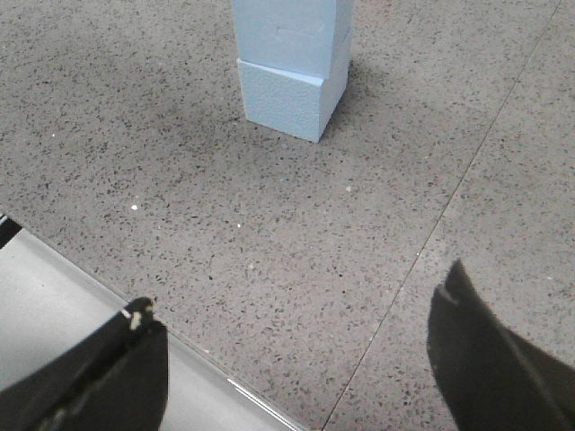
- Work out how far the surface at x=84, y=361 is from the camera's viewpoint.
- approximately 8.3 centimetres
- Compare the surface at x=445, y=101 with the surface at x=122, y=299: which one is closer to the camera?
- the surface at x=122, y=299
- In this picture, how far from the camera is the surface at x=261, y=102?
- approximately 31.4 centimetres
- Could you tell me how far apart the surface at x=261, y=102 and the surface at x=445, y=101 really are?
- approximately 14.3 centimetres
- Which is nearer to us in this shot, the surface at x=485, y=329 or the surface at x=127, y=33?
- the surface at x=485, y=329
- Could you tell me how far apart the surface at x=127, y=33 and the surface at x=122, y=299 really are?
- approximately 23.8 centimetres
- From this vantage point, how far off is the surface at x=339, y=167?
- approximately 31.6 centimetres
